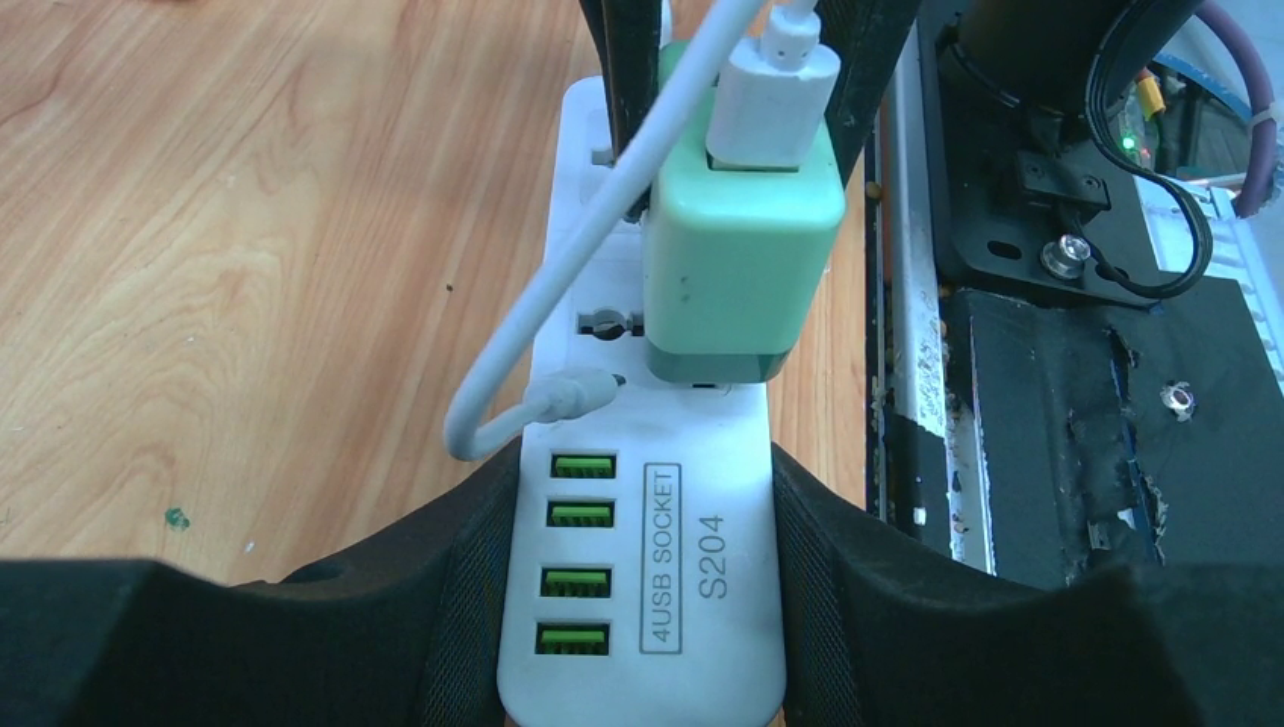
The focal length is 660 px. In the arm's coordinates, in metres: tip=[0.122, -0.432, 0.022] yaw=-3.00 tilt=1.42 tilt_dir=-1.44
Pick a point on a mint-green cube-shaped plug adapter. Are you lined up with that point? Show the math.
Mint-green cube-shaped plug adapter: at (742, 258)
Where the gripper would land if lowered straight down: (650, 451)
Gap right in the image ~ 0.006 m
Gap up in the image ~ 0.000 m
Image right, in the arm's axes = (cos(yaw), sin(yaw)) = (cos(-3.00), sin(-3.00)) = (-0.990, -0.141)
Image up, in the arm's axes = (-sin(yaw), cos(yaw)) = (0.141, -0.990)
Move = gap right * image right + gap up * image up = 0.006 * (-0.990, -0.141) + 0.000 * (0.141, -0.990) = (-0.006, -0.001) m
Goal = tip + move = (0.122, -0.432) + (-0.006, -0.001) = (0.116, -0.433) m
Length of the move = sqrt((-0.006)**2 + (-0.001)**2) = 0.006 m
Lined up (within 0.02 m)? 0.006 < 0.02, so yes
